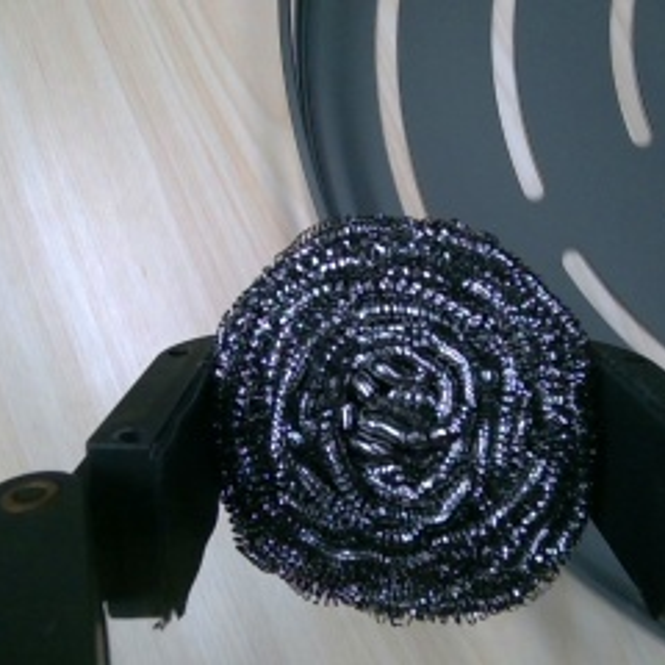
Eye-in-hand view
<question>Give me the depth of the round steel-wool scrubber. Roughly is fine. Write numbers in words.</question>
<answer>three inches</answer>
<question>Would you mind estimating how wide the round steel-wool scrubber is? Roughly is fine. Write numbers in words.</question>
<answer>two inches</answer>
